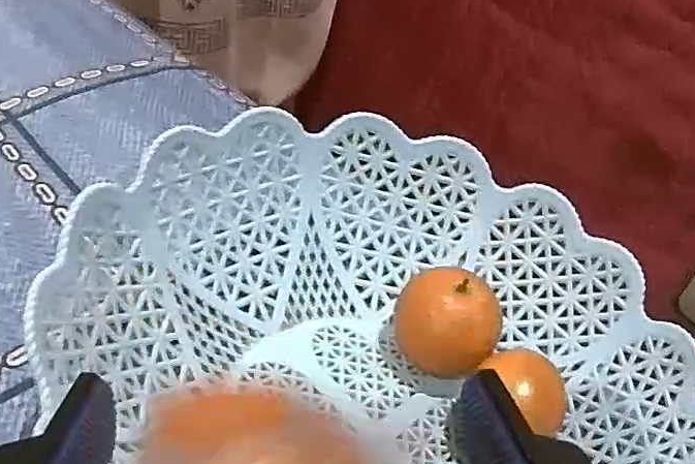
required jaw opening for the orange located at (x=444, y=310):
3.7 cm
